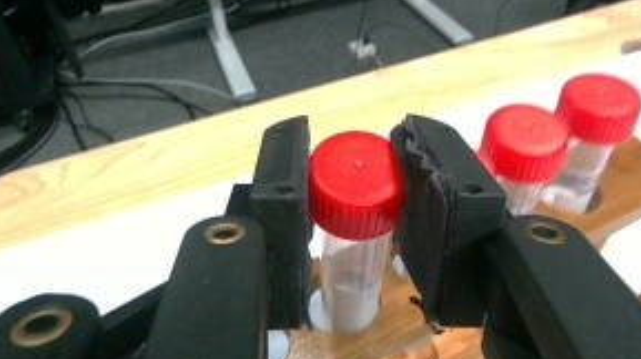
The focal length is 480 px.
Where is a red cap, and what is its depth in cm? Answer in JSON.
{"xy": [358, 189], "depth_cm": 8.3}
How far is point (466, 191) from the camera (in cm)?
7.3
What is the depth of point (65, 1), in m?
1.83
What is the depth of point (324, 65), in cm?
154.0
